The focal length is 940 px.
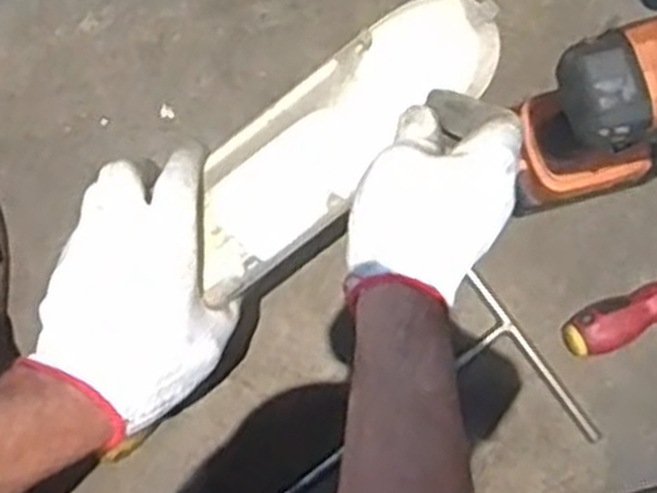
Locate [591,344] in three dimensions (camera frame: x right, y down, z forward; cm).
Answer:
(18.1, 6.5, 65.3)

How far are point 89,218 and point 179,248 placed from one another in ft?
0.185

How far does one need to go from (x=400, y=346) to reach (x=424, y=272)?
46mm

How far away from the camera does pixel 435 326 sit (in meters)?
0.437

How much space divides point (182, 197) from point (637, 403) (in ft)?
1.204

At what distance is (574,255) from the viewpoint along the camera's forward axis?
68.9cm

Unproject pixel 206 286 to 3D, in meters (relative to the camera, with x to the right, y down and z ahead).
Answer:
(-0.068, 0.021, 0.536)

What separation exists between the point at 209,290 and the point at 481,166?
16.9 cm

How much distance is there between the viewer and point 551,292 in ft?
2.259

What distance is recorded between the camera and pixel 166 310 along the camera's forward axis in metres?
0.499

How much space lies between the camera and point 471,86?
1.713 ft

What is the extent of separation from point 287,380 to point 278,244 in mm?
174

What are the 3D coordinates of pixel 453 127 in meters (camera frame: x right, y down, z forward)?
(0.068, -0.065, 0.503)

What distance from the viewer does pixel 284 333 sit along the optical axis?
0.684 metres

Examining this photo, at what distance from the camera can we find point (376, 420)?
42.2 centimetres

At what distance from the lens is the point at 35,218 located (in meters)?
0.700

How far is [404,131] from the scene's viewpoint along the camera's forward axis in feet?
1.671

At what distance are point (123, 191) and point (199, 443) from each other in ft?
0.756
